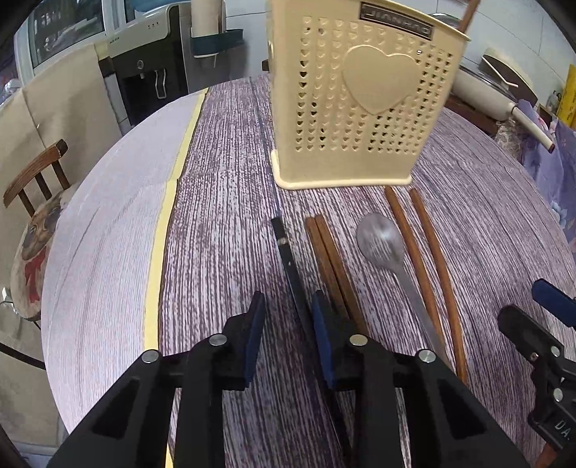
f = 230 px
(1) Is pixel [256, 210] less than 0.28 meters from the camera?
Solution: yes
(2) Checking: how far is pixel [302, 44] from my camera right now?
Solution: ~0.092 meters
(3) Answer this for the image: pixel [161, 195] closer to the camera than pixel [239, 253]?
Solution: no
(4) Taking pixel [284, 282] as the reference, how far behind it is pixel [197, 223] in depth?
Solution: ~0.026 meters
